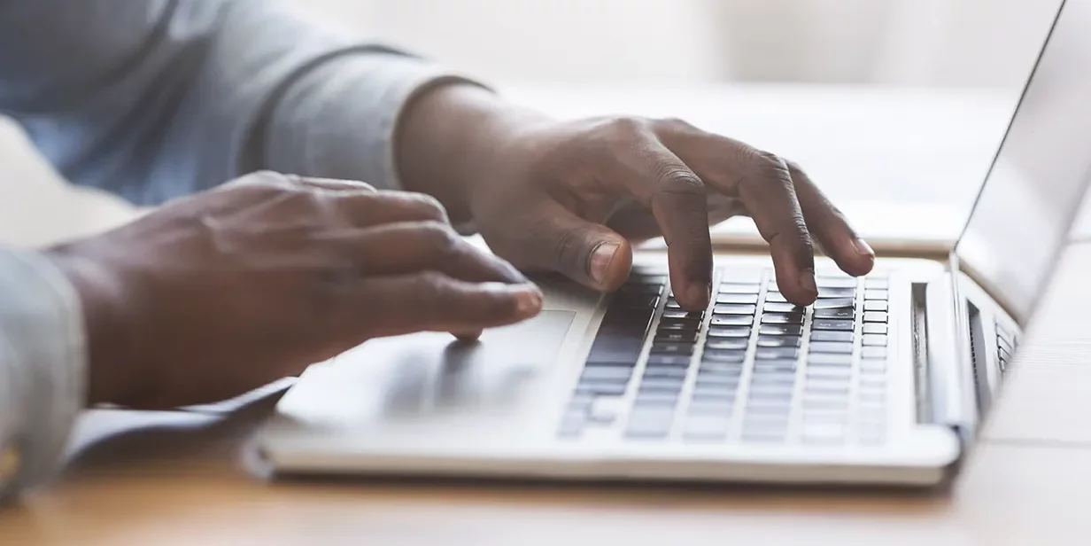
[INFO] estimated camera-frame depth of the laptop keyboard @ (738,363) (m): 0.599
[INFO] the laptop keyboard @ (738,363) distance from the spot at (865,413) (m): 0.057
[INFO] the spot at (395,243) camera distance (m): 0.628
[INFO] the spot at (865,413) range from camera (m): 0.557
